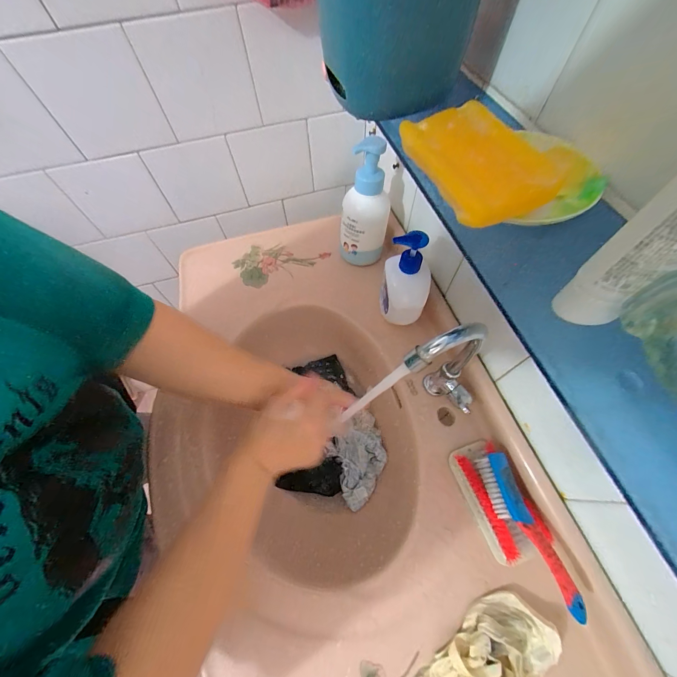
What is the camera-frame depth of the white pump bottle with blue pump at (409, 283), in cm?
45.1
